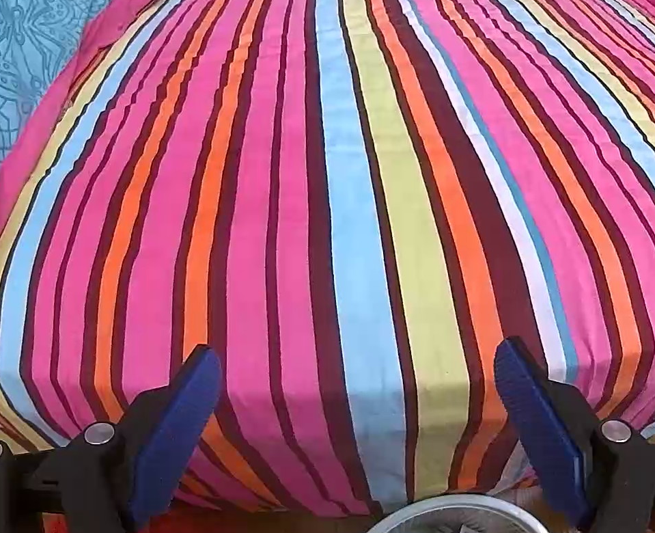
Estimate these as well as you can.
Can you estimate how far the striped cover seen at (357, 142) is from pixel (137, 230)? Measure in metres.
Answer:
0.179 m
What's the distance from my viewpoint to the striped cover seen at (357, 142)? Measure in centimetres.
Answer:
31.6 cm
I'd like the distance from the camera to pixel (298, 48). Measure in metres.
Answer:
0.418 m
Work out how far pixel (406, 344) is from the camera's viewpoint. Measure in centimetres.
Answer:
22.9 cm
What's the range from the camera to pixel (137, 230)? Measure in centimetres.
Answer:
28.6 cm
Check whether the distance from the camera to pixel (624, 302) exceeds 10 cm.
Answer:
yes
